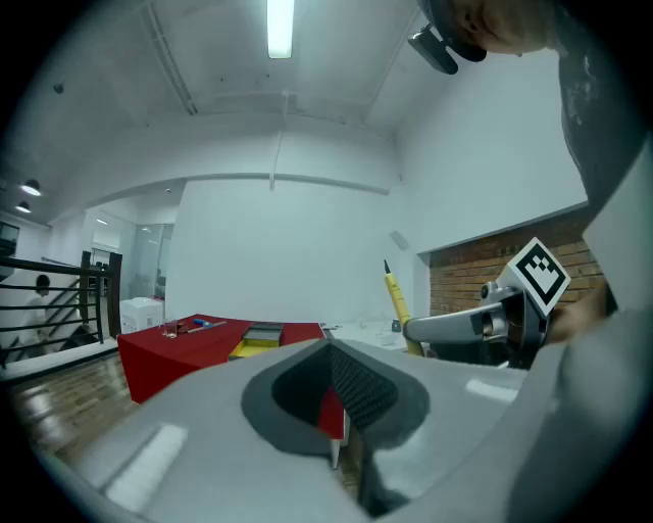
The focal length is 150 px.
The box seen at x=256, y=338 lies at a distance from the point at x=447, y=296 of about one thousand five hundred millimetres.
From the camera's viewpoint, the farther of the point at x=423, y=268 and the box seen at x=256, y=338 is the point at x=423, y=268.
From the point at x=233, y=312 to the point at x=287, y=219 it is nine hundred sixty-nine millimetres.
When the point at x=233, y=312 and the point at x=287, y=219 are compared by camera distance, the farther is the point at x=287, y=219.
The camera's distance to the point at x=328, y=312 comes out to one thousand three hundred seven millimetres.
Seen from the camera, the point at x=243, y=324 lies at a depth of one thousand sixty-three millimetres.
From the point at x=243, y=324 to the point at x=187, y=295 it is six hundred seventy millimetres.
